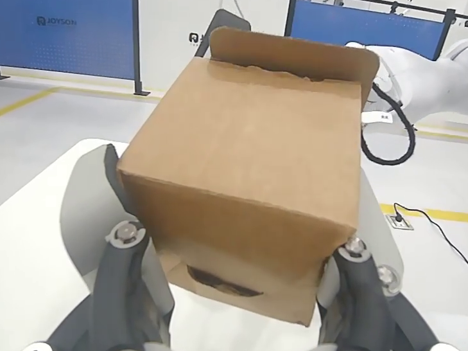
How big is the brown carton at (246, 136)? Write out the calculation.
Actual span: about 11.6 cm
Opposite edges: (221, 301), (262, 34)
Apparent span = sqrt((262 - 221)^2 + (301 - 34)^2) = 270 px
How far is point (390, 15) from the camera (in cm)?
279.6
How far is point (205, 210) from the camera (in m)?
0.10
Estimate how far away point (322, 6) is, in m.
2.76
